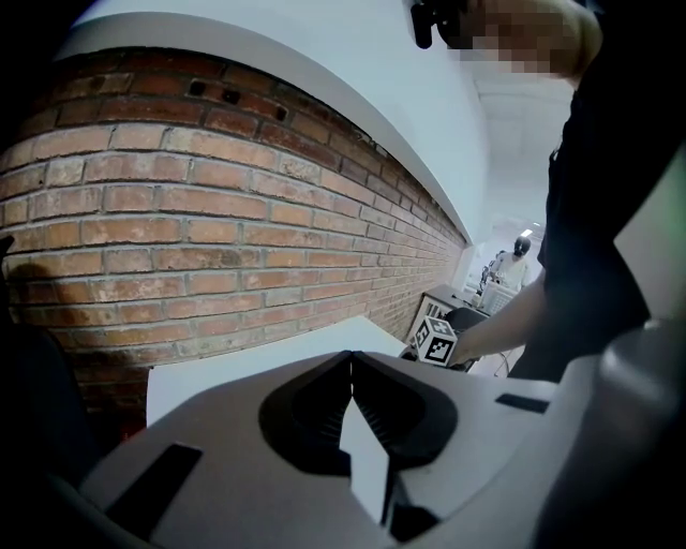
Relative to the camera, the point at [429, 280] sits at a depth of 1.423 meters.
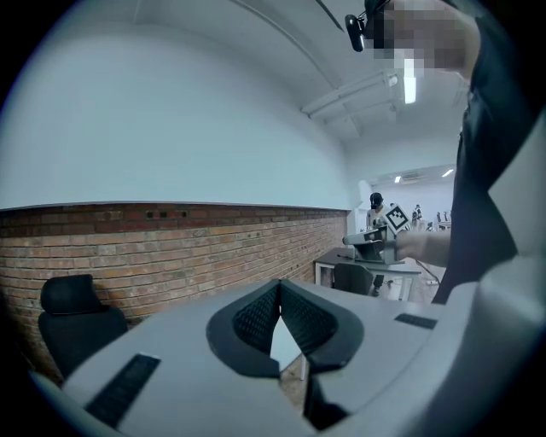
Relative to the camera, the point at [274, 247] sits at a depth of 1.158 meters.
